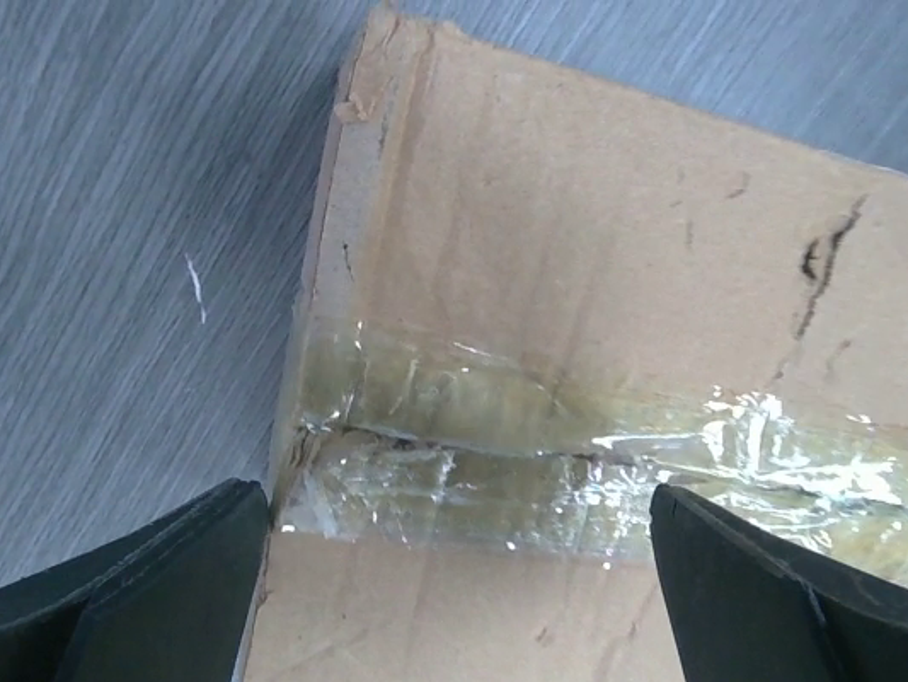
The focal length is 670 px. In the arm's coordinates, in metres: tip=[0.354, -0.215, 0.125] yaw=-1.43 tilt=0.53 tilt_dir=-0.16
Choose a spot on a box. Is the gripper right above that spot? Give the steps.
Box: pixel (556, 248)
Spot straight below the gripper: (452, 482)
Error right in the picture: about 0.022 m
Error up in the picture: about 0.052 m
Picture right, in the arm's axes = (cos(yaw), sin(yaw)) = (cos(-1.43), sin(-1.43)) = (0.140, -0.990)
Picture up, in the arm's axes = (-sin(yaw), cos(yaw)) = (0.990, 0.140)
Move = error right * picture right + error up * picture up = 0.022 * (0.140, -0.990) + 0.052 * (0.990, 0.140) = (0.055, -0.014) m
Goal = tip + move = (0.354, -0.215) + (0.055, -0.014) = (0.409, -0.229) m
Length of the move = sqrt(0.055^2 + (-0.014)^2) = 0.057 m
Lined up (within 0.02 m)? 0.057 >= 0.02, so no
